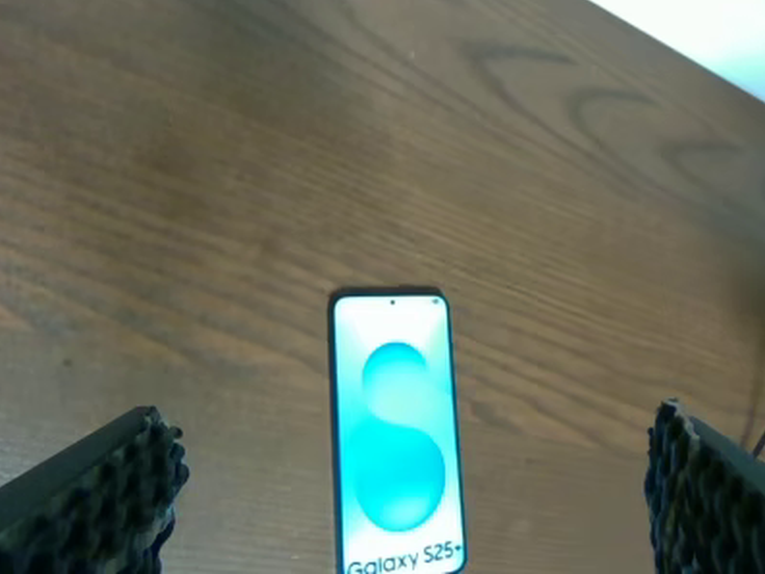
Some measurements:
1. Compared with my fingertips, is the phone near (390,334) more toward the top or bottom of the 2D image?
top
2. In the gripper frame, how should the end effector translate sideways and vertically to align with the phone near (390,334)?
1.7 centimetres left, then 14.0 centimetres down
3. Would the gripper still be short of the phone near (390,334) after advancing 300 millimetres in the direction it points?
nope
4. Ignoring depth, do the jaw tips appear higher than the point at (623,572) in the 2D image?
yep
